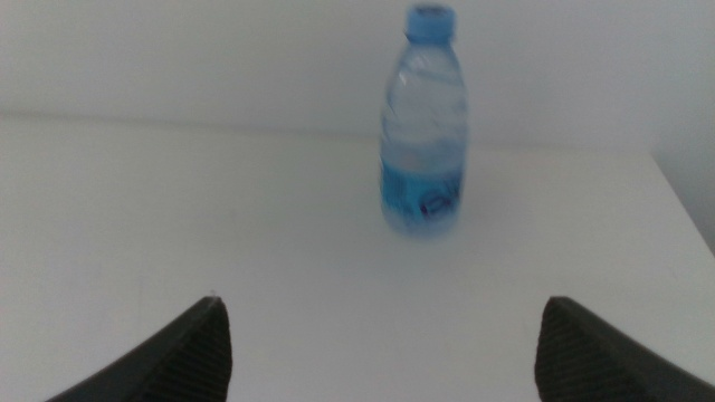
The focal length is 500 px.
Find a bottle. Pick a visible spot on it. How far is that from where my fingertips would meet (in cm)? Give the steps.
Where the fingertips would meet: pixel (381, 339), depth ≈ 11.9 cm
Bottle: pixel (426, 132), depth ≈ 35.9 cm
Ahead = object depth − fingertip depth = 35.9 − 11.9 = 24.0 cm
Right of the fingertips ≈ 4.7 cm
Down from the fingertips ≈ -8.3 cm
Straight-line distance = √(ahead² + right² + down²) = √(24.0² + 4.7² + (-8.3)²) = 25.8 cm
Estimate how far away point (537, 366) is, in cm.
11.9
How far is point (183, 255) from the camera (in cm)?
39.0
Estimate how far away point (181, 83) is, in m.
0.52
